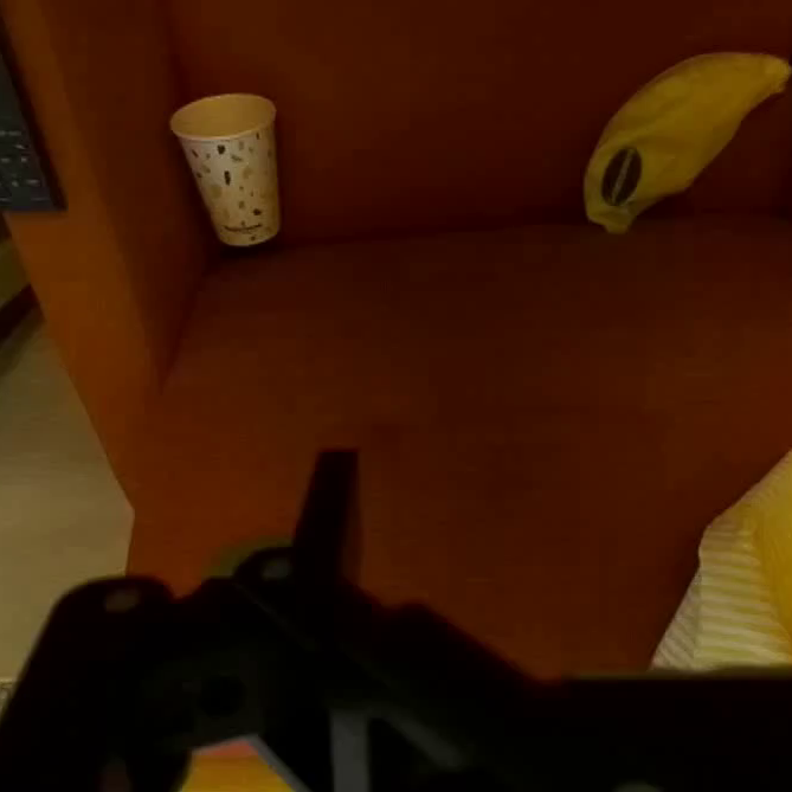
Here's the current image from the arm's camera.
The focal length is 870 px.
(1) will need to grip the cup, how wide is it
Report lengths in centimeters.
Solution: 7.0
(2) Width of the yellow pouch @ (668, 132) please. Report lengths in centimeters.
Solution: 8.8
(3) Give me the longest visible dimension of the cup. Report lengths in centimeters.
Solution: 12.9
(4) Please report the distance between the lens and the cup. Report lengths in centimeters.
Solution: 75.8
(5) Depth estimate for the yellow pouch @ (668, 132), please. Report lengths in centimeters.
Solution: 74.3
